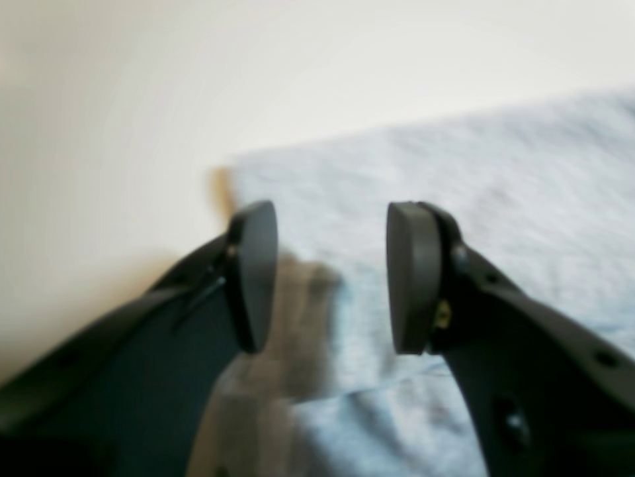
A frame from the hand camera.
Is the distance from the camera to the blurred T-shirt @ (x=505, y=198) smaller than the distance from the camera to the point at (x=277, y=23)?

yes

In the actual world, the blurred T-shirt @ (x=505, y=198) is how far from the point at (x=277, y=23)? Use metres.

0.149

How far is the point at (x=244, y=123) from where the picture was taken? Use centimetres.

18.6

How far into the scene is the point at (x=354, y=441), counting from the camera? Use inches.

5.7

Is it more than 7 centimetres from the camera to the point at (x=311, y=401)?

yes

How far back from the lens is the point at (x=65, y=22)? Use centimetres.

22.4

